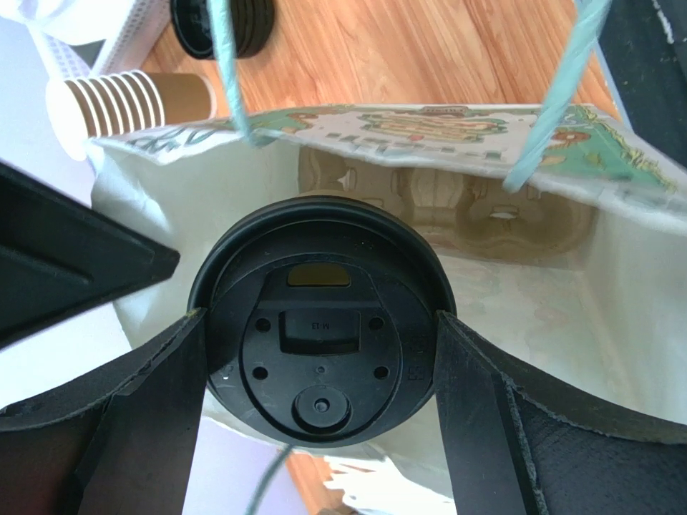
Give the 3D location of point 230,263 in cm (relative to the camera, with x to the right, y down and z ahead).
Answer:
(-3.5, 0.2, 14.3)

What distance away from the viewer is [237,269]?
0.452ft

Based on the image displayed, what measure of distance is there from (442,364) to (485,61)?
32.6 cm

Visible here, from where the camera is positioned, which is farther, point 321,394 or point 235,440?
point 235,440

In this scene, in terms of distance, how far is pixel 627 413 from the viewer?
0.07 meters

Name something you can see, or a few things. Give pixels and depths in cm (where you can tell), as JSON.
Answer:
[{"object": "brown pulp cup carrier", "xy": [464, 204]}, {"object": "black lid", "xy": [323, 322], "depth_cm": 14.4}]

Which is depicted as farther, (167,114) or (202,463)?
(202,463)

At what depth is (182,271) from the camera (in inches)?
7.69

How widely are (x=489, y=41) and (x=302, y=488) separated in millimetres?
804

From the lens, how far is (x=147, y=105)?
534 mm

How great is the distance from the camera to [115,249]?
6.72 inches

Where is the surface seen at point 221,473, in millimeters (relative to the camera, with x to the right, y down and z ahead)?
(-213, 376, 793)

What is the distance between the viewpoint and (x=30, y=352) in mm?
646

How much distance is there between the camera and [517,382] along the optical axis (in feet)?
0.29

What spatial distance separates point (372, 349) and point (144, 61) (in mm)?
700

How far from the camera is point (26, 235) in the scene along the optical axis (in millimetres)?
148

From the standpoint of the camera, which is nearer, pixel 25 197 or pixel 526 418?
pixel 526 418

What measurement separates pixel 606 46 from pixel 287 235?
30.7 centimetres
